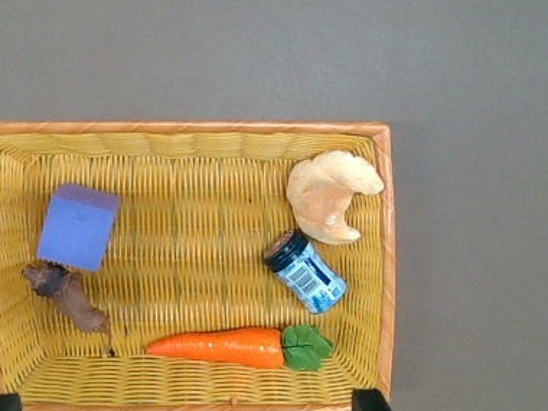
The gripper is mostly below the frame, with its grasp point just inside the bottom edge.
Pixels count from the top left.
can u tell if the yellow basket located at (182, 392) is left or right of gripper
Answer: Left.
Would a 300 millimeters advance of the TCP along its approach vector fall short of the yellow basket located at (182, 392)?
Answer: Yep.
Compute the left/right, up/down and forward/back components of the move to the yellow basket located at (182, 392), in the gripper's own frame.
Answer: 30 millimeters left, then 182 millimeters down, then 374 millimeters forward.
